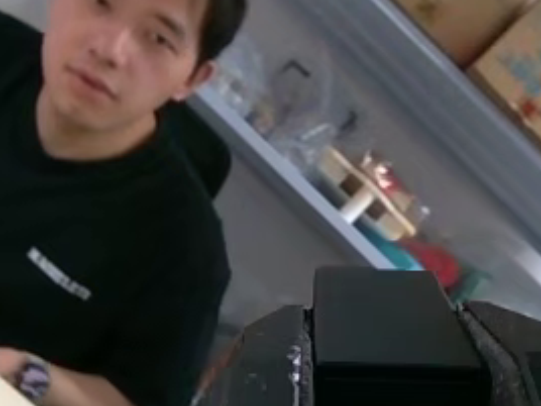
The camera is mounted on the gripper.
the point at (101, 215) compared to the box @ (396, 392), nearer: the box @ (396, 392)
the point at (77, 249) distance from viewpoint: 94.7 centimetres
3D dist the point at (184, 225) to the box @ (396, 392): 92.0 centimetres
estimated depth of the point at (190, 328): 100.5 centimetres
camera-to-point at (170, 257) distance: 98.2 centimetres
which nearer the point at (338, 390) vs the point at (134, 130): the point at (338, 390)
